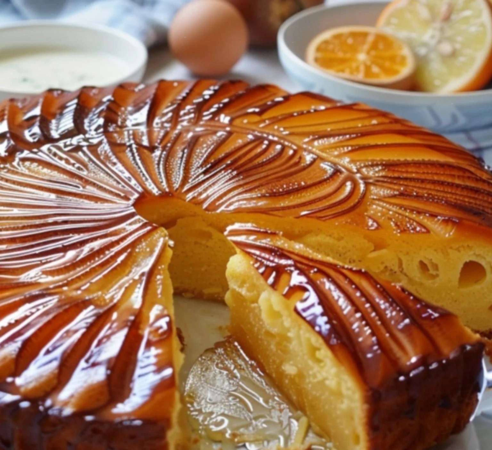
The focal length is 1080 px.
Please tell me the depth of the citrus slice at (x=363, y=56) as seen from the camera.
The distance from the camera to the citrus slice at (x=363, y=56) is 24.4 inches.

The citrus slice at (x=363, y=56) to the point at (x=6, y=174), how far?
The 3D distance between the citrus slice at (x=363, y=56) and the point at (x=6, y=174) comes to 9.0 inches.

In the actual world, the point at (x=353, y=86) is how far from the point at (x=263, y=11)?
Going straight from the point at (x=353, y=86) to the point at (x=263, y=11) covers 6.1 inches.

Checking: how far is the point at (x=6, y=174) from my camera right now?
In this image, the depth of the point at (x=6, y=174) is roughly 19.4 inches.

